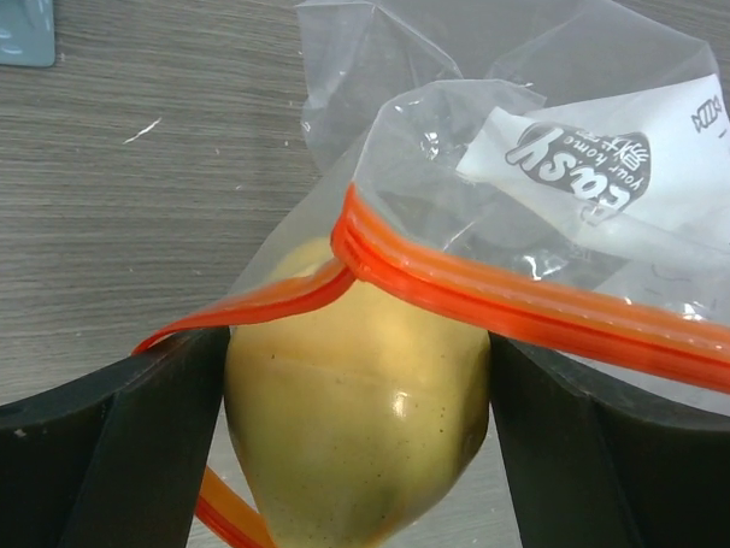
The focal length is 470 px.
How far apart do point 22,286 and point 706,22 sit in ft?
2.036

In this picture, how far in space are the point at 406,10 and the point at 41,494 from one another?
1.192 feet

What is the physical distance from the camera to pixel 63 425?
0.219 feet

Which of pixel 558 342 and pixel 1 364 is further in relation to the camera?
pixel 1 364

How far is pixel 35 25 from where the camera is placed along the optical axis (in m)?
0.223

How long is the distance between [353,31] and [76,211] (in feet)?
0.693

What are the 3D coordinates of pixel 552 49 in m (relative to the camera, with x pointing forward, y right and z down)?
(0.386, 0.154, -0.184)

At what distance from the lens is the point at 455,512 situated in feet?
1.036

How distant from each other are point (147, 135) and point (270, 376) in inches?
8.44

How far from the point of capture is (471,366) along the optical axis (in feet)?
0.408

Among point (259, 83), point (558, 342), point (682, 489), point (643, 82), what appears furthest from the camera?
point (643, 82)

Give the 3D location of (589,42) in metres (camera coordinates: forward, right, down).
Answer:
(0.403, 0.193, -0.199)

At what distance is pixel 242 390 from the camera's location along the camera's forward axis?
0.386 feet

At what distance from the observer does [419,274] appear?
0.093 meters

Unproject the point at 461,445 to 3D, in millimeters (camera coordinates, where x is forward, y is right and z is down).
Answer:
(119, 24, 43)

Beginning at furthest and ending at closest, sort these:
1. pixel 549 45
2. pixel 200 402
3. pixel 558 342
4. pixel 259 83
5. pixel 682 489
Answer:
1. pixel 549 45
2. pixel 259 83
3. pixel 200 402
4. pixel 558 342
5. pixel 682 489

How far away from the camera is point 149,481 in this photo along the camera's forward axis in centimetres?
9.3

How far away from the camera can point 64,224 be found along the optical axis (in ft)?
0.821

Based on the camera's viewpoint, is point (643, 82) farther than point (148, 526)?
Yes

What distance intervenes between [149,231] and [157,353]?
0.584ft

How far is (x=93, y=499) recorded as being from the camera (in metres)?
0.074

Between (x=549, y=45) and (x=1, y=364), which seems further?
(x=549, y=45)

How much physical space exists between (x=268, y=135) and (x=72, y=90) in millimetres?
109
